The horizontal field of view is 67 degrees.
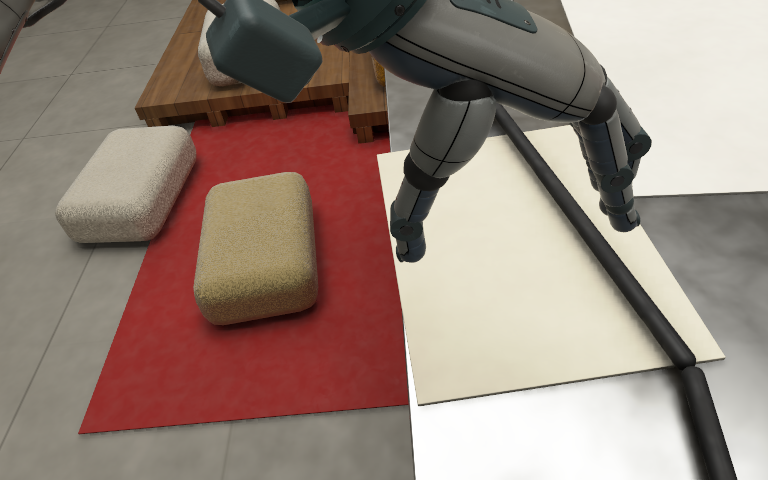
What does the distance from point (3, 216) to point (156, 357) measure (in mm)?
1075

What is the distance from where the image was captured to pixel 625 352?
47.5 centimetres

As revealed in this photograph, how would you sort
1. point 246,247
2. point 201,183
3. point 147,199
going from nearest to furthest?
point 246,247 → point 147,199 → point 201,183

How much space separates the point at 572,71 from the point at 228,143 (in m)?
2.269

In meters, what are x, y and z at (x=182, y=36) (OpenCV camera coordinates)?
(-1.004, -1.014, 2.875)

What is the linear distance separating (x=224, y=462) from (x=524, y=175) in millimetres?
1079

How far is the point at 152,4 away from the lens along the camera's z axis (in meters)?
3.648

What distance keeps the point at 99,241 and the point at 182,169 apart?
15.16 inches

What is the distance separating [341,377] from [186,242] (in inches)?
31.37

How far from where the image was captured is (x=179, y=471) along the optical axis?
1367 mm

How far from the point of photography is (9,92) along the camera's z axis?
9.706ft

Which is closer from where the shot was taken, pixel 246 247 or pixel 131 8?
pixel 246 247

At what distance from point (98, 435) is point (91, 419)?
0.052 m

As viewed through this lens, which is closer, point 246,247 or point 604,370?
point 604,370

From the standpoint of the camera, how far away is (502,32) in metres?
0.225

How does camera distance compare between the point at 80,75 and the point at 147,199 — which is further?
the point at 80,75

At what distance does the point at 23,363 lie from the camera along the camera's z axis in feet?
5.438

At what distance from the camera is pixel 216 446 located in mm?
1403

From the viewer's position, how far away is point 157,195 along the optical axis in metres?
1.950

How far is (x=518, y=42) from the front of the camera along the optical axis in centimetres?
22.7

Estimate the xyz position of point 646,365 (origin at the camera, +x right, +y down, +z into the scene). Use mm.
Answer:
(211, 101, 464)

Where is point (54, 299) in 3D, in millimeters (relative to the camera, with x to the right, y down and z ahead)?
(-1046, 189, 1832)

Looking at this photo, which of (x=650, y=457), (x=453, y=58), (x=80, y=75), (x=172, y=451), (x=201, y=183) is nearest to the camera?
(x=453, y=58)
